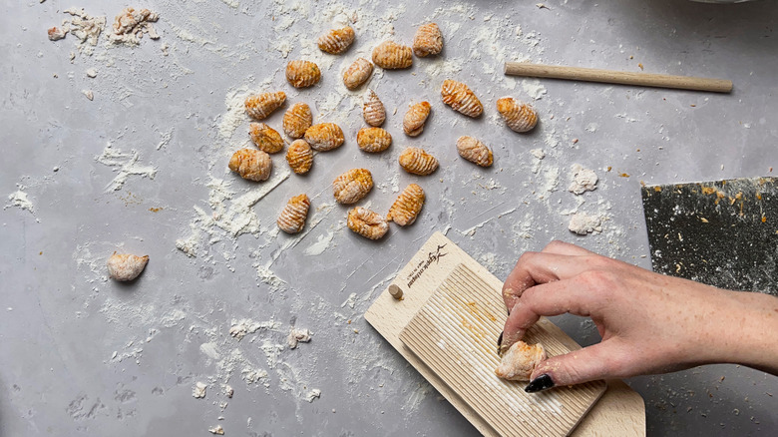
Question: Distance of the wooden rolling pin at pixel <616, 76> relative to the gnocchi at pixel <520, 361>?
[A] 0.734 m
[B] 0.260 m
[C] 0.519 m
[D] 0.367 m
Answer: [B] 0.260 m

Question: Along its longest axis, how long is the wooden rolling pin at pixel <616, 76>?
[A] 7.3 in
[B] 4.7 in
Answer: [A] 7.3 in

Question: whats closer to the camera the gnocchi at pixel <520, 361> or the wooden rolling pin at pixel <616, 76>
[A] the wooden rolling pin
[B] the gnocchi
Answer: [B] the gnocchi

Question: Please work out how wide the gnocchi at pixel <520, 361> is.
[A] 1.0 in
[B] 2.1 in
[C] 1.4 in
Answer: [A] 1.0 in

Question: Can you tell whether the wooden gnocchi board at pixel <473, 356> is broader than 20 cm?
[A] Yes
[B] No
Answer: [B] No

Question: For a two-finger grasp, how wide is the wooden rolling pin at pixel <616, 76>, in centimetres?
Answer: 0.8 cm

